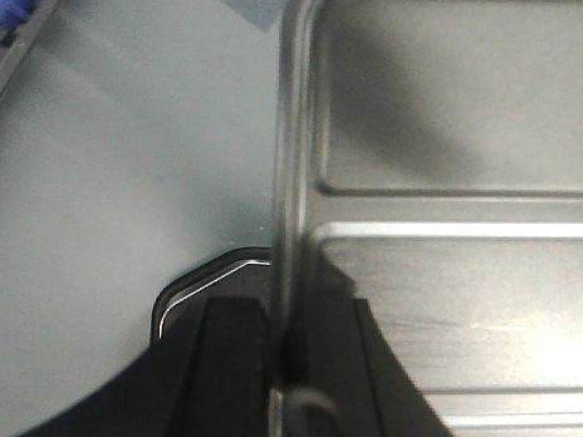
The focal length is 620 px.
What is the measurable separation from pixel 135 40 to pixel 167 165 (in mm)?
197

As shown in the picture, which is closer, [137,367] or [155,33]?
[137,367]

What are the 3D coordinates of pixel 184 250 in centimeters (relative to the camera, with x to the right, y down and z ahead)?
(-17.5, 5.2, 100.6)

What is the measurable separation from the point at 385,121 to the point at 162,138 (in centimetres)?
87.5

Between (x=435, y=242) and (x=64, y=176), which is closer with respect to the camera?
(x=435, y=242)

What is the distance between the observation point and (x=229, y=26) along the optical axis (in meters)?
0.954

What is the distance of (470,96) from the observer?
0.124 metres

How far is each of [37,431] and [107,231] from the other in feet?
3.110

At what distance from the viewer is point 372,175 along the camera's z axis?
0.409 ft

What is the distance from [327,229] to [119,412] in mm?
61

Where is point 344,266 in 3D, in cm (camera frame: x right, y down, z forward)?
(1.1, 1.0, 12.6)

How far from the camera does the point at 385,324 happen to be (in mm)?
130

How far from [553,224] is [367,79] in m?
0.048

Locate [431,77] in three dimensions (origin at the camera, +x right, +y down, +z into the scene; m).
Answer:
(0.027, -0.028, 0.123)

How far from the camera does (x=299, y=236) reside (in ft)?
0.395

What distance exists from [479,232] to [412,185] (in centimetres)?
1.7

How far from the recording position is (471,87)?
124 millimetres

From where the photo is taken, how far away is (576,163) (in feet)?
0.419

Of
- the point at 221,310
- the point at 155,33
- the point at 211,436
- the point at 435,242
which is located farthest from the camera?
the point at 155,33

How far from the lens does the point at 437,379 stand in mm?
136

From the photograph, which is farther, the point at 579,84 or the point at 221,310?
the point at 579,84

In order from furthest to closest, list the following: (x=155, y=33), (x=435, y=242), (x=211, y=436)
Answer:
(x=155, y=33)
(x=435, y=242)
(x=211, y=436)

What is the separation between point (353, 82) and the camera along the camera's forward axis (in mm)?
122
